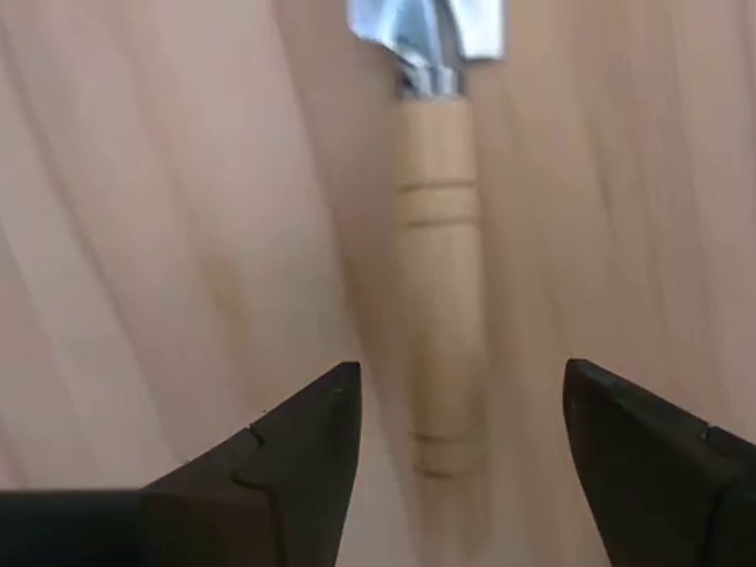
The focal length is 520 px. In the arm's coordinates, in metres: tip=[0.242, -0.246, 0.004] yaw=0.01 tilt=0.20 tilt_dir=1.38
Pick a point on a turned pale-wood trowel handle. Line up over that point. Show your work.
Turned pale-wood trowel handle: at (437, 179)
Going straight down, the gripper lands at: (466, 381)
Error right in the picture ≈ -0.007 m
Error up in the picture ≈ 0.041 m
Picture right, in the arm's axes = (cos(yaw), sin(yaw)) = (cos(0.01), sin(0.01)) = (1.000, 0.010)
Picture up, in the arm's axes = (-sin(yaw), cos(yaw)) = (-0.010, 1.000)
Move = error right · picture right + error up · picture up = -0.007 · (1.000, 0.010) + 0.041 · (-0.010, 1.000) = (-0.007, 0.041) m
Target = tip + move = (0.242, -0.246) + (-0.007, 0.041) = (0.235, -0.205) m
Distance to move = √((-0.007)² + 0.041²) = 0.042 m
Lined up already (within 0.02 m)? 0.042 ≥ 0.02, so no
